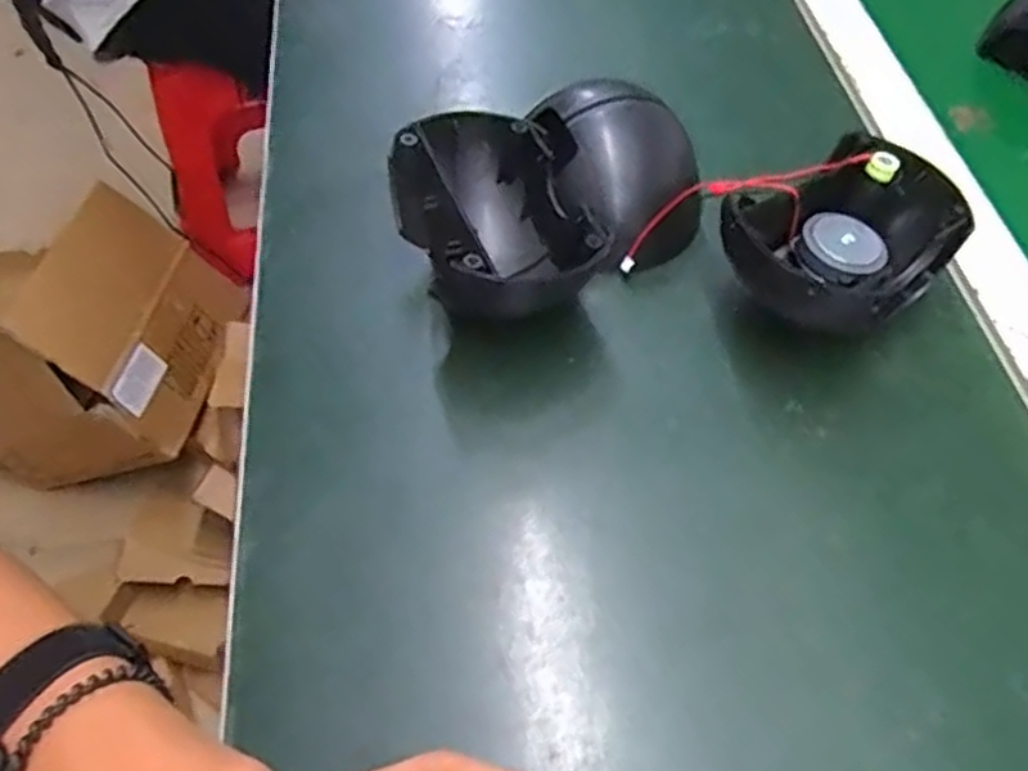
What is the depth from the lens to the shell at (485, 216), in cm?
46.2
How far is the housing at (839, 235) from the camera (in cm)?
45.4
